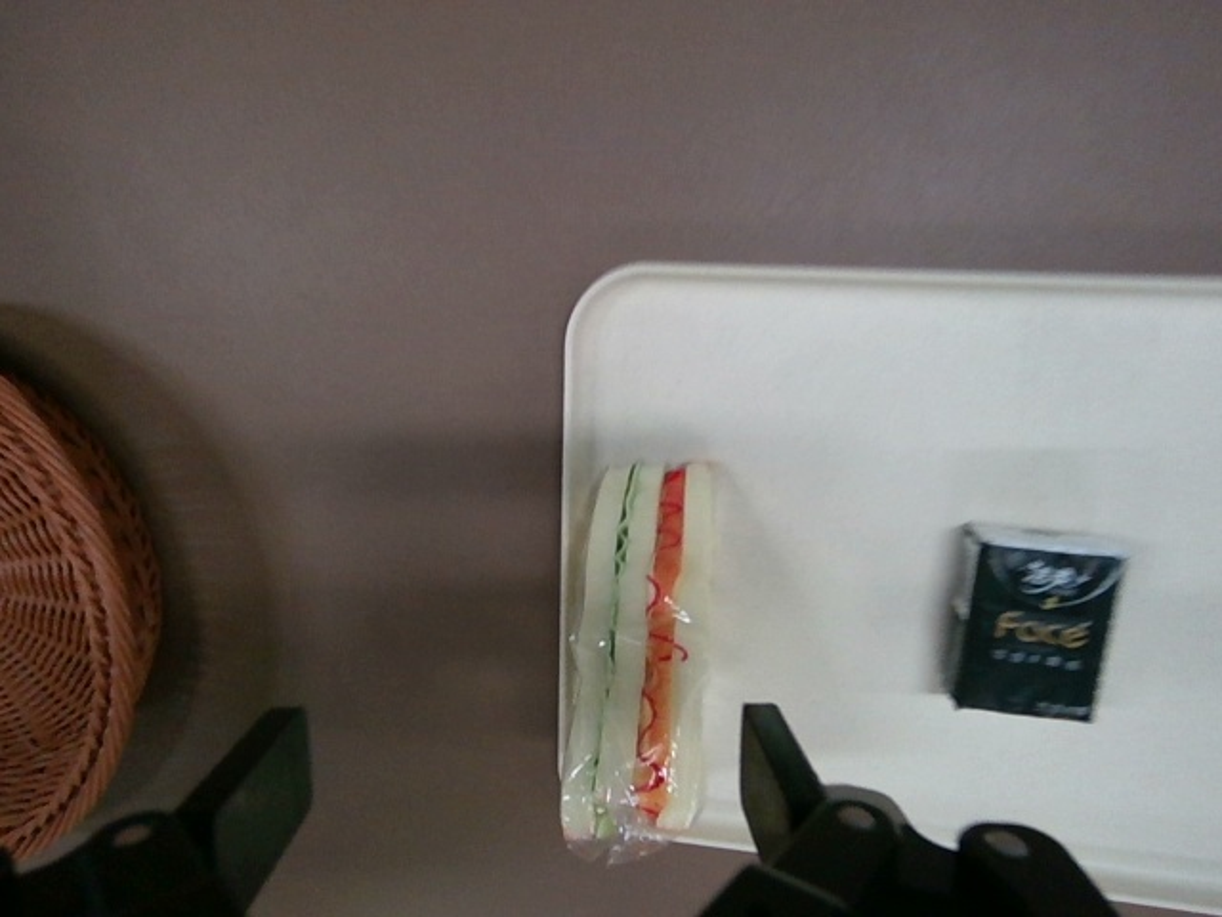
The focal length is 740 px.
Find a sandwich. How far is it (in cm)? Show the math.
Pixel: (638, 658)
Opposite edges: (574, 656), (707, 665)
Apparent span = √((707 - 574)² + (665 - 656)²) = 133 px
Actual span ≈ 5.1 cm
Depth = focal length × actual span / apparent span = 740 × 5.1 / 133 = 28.4 cm
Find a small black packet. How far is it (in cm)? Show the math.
Pixel: (1033, 623)
Opposite edges: (1019, 716), (1043, 534)
Apparent span = √((1043 - 1019)² + (716 - 534)²) = 184 px
Actual span ≈ 7.3 cm
Depth = focal length × actual span / apparent span = 740 × 7.3 / 184 = 29.4 cm
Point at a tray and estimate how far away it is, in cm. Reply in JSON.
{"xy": [860, 365], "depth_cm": 30.1}
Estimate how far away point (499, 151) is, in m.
0.309
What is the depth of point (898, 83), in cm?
27.9
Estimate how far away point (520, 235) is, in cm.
31.4
